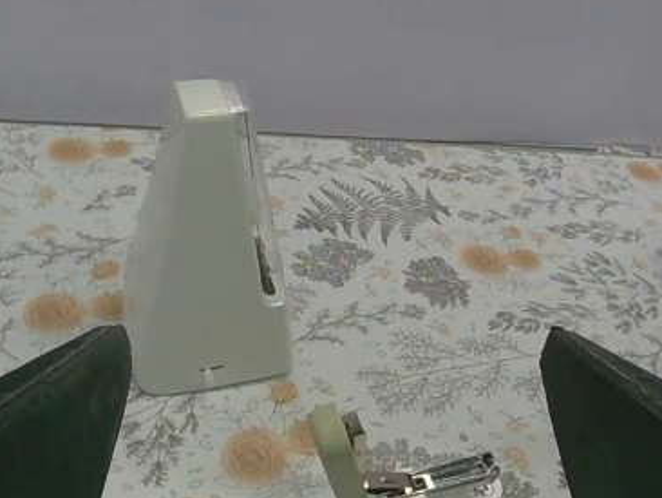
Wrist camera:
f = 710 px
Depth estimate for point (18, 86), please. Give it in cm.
67.4 cm
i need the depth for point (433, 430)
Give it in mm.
484 mm
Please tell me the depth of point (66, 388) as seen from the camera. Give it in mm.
116 mm
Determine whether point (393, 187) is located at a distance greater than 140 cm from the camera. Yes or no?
No
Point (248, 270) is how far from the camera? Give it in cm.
43.0 cm
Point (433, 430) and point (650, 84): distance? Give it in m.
0.530 m
